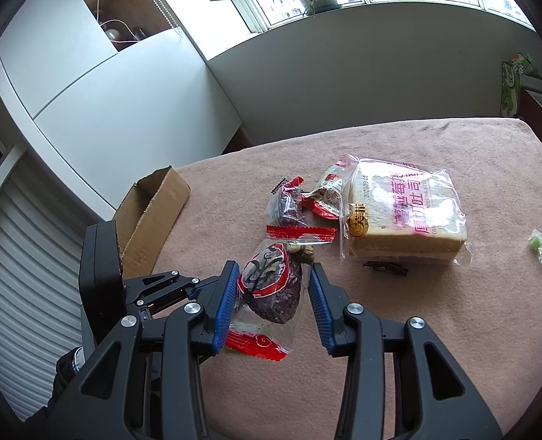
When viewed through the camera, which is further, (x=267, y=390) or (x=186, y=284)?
(x=186, y=284)

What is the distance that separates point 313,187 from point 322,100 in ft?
1.908

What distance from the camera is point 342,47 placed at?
0.488 m

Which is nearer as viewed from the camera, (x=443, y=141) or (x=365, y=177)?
(x=365, y=177)

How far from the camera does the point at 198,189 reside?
1.289 ft

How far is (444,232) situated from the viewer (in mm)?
122

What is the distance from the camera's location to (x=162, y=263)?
1.002 ft

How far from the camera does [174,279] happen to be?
20.3 centimetres

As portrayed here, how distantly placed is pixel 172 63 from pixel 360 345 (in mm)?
811

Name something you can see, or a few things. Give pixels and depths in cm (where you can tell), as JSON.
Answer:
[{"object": "open cardboard box", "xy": [147, 219], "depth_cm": 30.0}, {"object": "wrapped bread loaf", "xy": [406, 215], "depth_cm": 13.5}, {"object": "green candy", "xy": [537, 245]}, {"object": "dark wrapper", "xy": [385, 268], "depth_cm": 16.2}]

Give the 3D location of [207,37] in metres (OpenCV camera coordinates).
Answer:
(-0.261, -0.744, 0.617)

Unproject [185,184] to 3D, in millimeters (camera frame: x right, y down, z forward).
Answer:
(-161, -66, 381)

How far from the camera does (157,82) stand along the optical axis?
0.488 meters

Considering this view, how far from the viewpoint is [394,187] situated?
5.85 inches

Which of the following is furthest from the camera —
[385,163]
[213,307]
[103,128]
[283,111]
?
[283,111]

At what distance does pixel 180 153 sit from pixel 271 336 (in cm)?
63.3

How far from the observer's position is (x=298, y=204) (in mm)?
229

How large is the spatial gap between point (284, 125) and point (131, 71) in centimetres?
61.6
